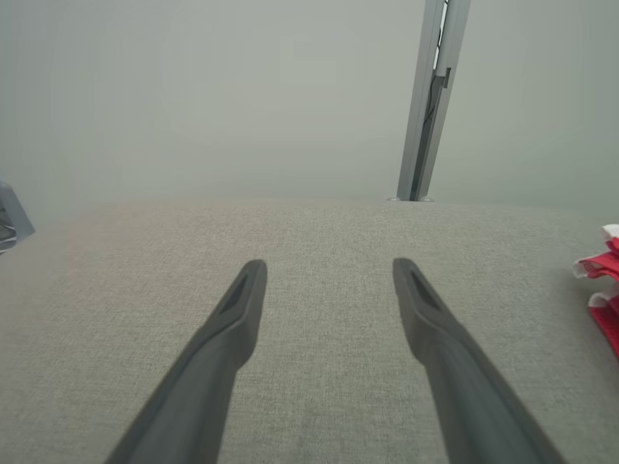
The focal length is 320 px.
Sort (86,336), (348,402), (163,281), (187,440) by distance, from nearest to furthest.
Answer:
1. (187,440)
2. (348,402)
3. (86,336)
4. (163,281)

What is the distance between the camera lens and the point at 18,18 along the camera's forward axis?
0.529 meters

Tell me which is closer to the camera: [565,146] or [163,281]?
[163,281]

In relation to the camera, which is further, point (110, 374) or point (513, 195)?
point (513, 195)

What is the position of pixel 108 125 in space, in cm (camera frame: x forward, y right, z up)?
(63.5, -39.1, 20.8)

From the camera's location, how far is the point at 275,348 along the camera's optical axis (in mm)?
209

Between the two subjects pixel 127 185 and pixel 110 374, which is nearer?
pixel 110 374

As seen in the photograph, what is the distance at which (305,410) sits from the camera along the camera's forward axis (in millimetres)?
174

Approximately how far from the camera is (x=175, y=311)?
0.241 m

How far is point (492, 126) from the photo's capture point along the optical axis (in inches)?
22.71

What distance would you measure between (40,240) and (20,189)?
1.769ft

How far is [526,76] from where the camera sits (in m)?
0.522

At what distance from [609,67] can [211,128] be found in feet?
2.399

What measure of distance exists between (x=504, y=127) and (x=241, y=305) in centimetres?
66.5

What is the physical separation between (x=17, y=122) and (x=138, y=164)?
235 millimetres

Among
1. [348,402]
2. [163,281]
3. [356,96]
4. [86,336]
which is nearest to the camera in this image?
[348,402]

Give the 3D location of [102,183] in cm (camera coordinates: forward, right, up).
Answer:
(71.3, -44.9, 10.4)

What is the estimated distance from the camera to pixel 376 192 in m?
0.671

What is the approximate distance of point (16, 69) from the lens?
0.575 m

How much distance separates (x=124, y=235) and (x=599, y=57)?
0.770m

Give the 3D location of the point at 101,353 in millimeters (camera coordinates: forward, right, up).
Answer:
(213, -133, -78)

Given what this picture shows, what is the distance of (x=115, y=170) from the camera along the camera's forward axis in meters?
0.692

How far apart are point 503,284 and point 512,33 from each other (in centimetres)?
48.5
